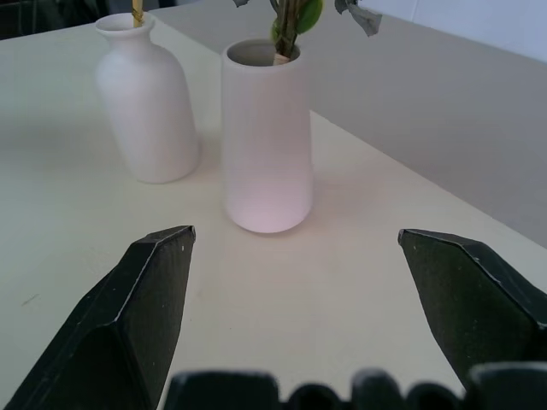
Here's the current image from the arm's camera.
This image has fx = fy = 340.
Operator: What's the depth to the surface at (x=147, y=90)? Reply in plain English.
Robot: Looks like 27.3 cm.
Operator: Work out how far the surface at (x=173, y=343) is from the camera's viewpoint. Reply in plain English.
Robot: Its depth is about 8.1 cm.
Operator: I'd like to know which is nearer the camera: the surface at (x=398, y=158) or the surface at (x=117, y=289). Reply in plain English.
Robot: I'd say the surface at (x=117, y=289).
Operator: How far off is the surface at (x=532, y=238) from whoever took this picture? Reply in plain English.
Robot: Estimated at 29.5 cm.
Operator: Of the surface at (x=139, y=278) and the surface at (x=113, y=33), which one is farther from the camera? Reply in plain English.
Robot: That would be the surface at (x=113, y=33).
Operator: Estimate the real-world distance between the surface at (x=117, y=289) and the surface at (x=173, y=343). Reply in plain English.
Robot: It comes to 2.5 cm.
